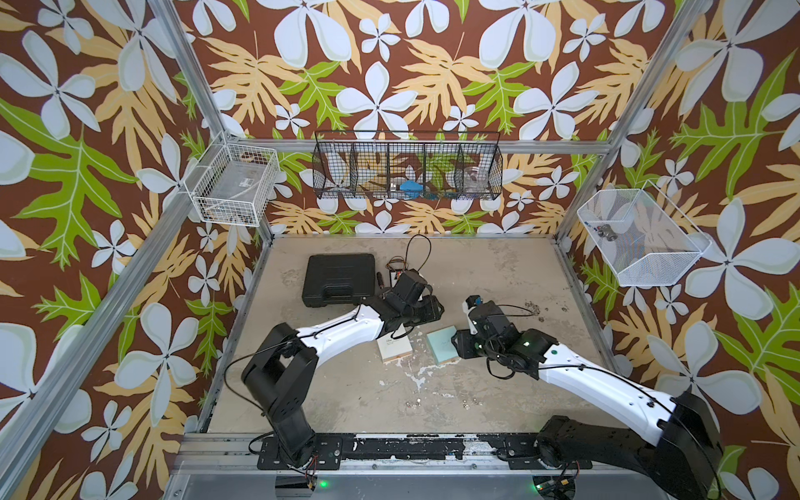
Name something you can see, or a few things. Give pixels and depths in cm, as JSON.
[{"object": "black plastic tool case", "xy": [330, 278], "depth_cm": 103.5}, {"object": "black base rail", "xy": [521, 450], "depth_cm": 76.0}, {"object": "blue object in basket", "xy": [412, 188], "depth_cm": 96.5}, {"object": "black wire basket", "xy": [360, 165], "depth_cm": 100.7}, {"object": "white wire basket", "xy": [231, 183], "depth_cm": 86.1}, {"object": "white mesh basket", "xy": [645, 240], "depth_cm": 83.3}]
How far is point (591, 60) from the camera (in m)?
0.786
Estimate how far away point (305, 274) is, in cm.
104.3
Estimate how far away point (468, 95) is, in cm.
84.5
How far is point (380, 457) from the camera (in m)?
0.756
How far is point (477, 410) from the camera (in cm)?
82.7
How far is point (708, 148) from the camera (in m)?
0.655
